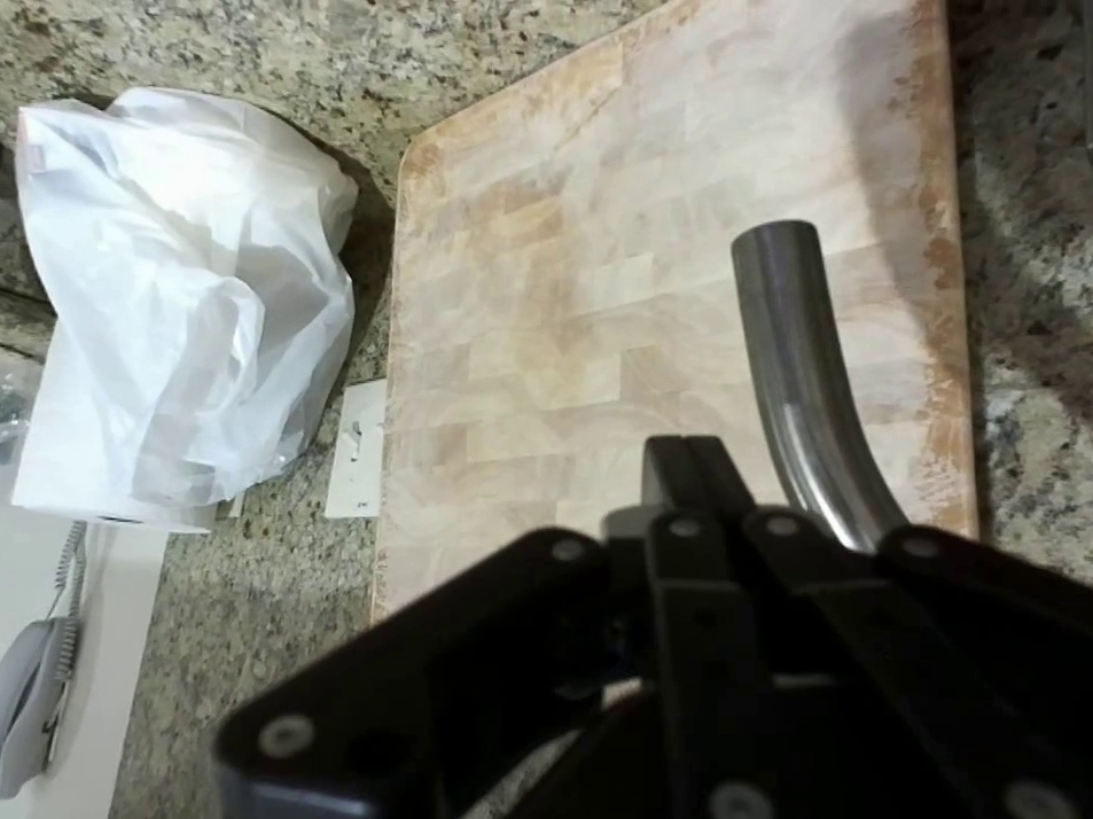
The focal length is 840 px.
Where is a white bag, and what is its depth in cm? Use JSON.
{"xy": [185, 202], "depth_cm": 58.3}
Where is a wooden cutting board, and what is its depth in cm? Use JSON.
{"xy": [750, 112], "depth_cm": 40.4}
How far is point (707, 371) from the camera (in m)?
0.399
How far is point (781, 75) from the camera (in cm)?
39.6
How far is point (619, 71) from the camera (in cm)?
47.1
